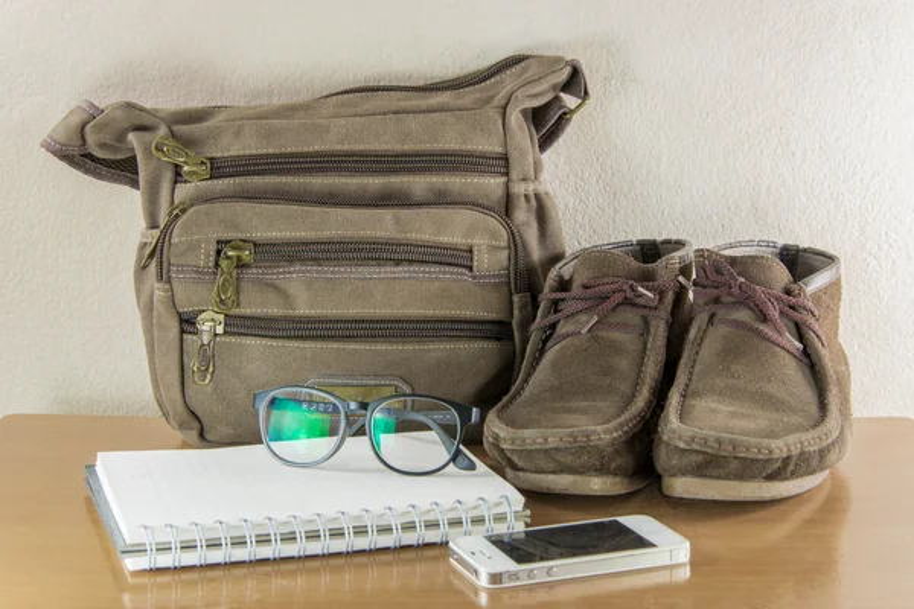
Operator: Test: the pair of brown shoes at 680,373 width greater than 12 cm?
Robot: yes
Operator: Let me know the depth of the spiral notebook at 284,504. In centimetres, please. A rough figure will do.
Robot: 92 cm
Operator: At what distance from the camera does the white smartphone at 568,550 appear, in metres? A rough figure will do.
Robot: 0.88 m
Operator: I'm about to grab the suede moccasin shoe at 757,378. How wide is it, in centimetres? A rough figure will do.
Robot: 10 cm
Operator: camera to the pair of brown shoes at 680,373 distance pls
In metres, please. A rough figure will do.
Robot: 1.02 m
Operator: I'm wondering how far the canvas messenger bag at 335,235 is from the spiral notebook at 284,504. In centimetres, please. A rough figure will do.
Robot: 23 cm
